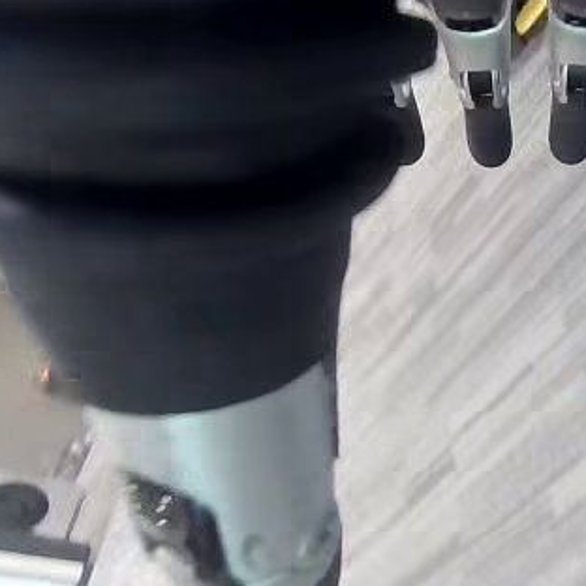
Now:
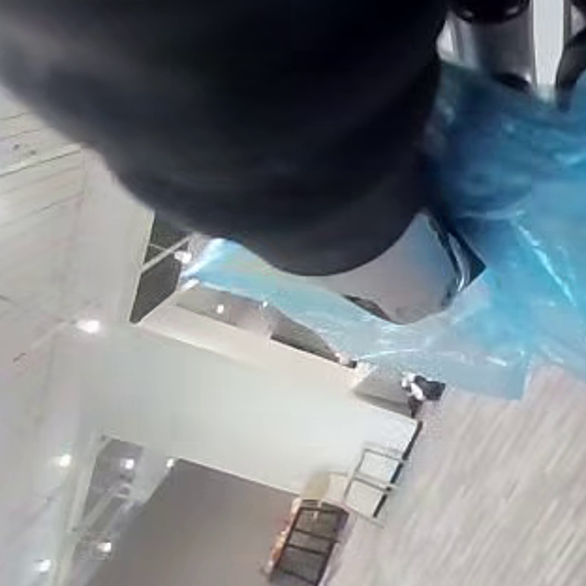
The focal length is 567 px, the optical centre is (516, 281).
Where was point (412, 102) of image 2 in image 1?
on the gripper
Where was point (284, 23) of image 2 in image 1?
on the gripper
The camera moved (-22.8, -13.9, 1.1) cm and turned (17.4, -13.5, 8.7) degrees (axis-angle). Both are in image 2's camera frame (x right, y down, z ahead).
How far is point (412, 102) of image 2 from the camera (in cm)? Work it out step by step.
In image 1: it moves with the camera, so can't triangulate
Estimated depth ≈ 6.5 cm
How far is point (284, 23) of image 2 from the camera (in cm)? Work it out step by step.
In image 1: it moves with the camera, so can't triangulate
Estimated depth ≈ 4.8 cm
